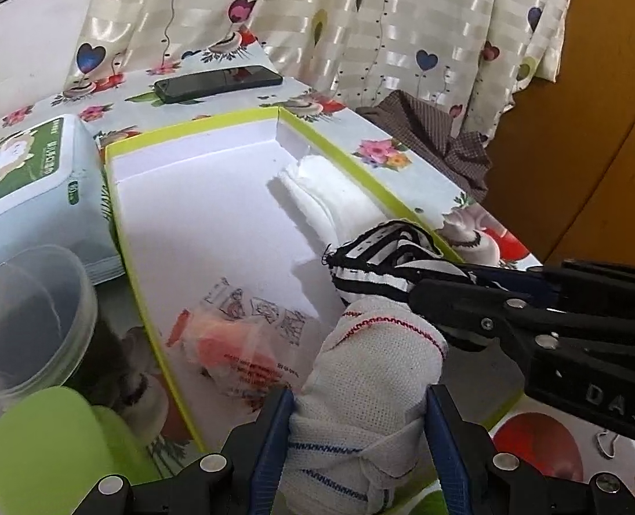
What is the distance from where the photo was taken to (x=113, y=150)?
0.769 feet

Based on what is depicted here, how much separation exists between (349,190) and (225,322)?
12.3cm

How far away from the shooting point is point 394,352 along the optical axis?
0.11 m

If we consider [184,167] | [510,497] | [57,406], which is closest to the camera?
[510,497]

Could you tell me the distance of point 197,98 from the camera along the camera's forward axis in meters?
0.39

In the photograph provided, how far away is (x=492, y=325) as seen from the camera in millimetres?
118

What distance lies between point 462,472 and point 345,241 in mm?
141

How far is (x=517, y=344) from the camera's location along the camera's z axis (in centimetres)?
9.8

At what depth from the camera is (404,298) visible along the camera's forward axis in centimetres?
15.1

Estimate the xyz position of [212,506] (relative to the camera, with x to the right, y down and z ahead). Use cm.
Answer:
(-2.4, 5.1, 5.9)

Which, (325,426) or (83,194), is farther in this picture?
(83,194)

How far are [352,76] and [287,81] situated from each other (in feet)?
0.95

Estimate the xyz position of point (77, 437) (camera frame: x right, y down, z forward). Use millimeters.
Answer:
(-70, 47, 75)

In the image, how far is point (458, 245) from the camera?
9.72 inches

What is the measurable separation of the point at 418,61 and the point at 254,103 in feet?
1.55

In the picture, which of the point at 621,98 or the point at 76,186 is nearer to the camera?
the point at 76,186

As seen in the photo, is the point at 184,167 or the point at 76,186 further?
the point at 184,167

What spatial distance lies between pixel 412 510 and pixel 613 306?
4.92 inches

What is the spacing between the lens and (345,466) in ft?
0.30

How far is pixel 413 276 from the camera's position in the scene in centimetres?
15.0

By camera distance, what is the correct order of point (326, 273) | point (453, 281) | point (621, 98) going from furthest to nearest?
point (621, 98) → point (326, 273) → point (453, 281)

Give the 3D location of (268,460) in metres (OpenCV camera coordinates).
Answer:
(-0.014, 0.050, 0.078)

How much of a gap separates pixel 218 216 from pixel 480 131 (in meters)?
0.81
